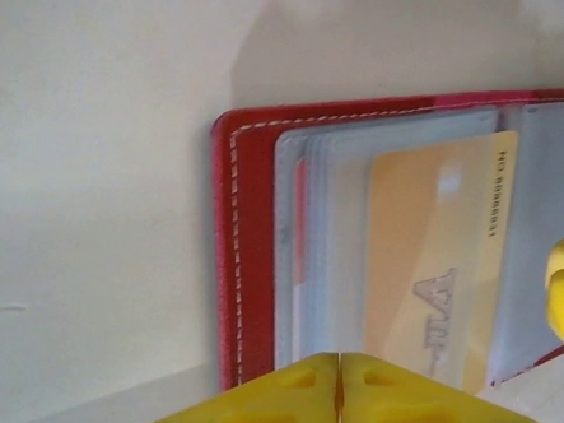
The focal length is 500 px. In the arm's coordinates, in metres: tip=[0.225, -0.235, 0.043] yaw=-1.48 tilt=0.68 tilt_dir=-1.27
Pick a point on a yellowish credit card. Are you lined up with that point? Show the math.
Yellowish credit card: at (439, 198)
Going straight down, the gripper lands at: (276, 325)
Error right in the image ≈ 0.050 m
Error up in the image ≈ 0.020 m
Image right, in the arm's axes = (cos(yaw), sin(yaw)) = (cos(-1.48), sin(-1.48)) = (0.091, -0.996)
Image up, in the arm's axes = (-sin(yaw), cos(yaw)) = (0.996, 0.091)
Move = error right · image right + error up · image up = 0.050 · (0.091, -0.996) + 0.020 · (0.996, 0.091) = (0.024, -0.048) m
New position = tip + move = (0.225, -0.235) + (0.024, -0.048) = (0.249, -0.283) m
Length of the move = √(0.024² + (-0.048)²) = 0.054 m
Lined up (within 0.02 m)? 0.054 ≥ 0.02, so no
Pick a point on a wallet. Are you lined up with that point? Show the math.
Wallet: at (346, 199)
Going straight down, the gripper lands at: (276, 325)
Error right in the image ≈ 0.019 m
Error up in the image ≈ 0.025 m
Image right, in the arm's axes = (cos(yaw), sin(yaw)) = (cos(-1.48), sin(-1.48)) = (0.091, -0.996)
Image up, in the arm's axes = (-sin(yaw), cos(yaw)) = (0.996, 0.091)
Move = error right · image right + error up · image up = 0.019 · (0.091, -0.996) + 0.025 · (0.996, 0.091) = (0.027, -0.017) m
New position = tip + move = (0.225, -0.235) + (0.027, -0.017) = (0.252, -0.252) m
Length of the move = √(0.027² + (-0.017)²) = 0.032 m
Lined up (within 0.02 m)? 0.032 ≥ 0.02, so no
